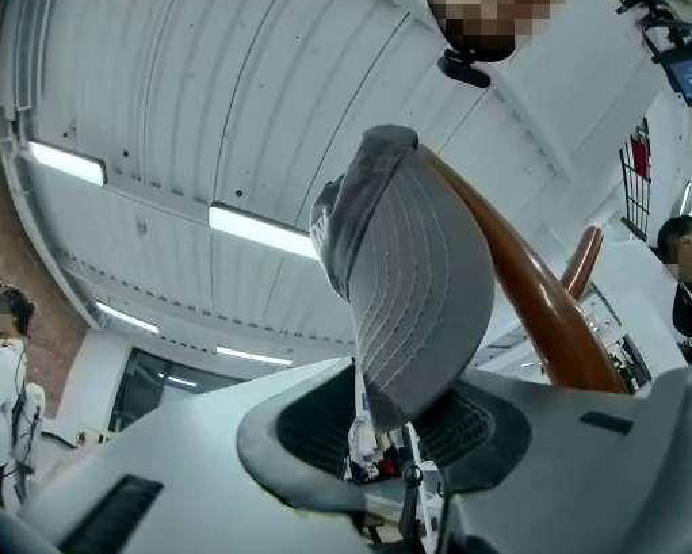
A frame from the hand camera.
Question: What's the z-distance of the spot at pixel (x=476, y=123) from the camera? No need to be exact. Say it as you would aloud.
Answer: one hundred nine centimetres

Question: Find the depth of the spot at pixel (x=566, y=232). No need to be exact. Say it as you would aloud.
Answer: one hundred seventeen centimetres

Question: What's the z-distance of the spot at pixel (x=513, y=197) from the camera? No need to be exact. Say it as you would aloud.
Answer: one hundred fifty centimetres

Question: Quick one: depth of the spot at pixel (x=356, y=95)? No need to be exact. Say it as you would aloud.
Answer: one hundred three centimetres

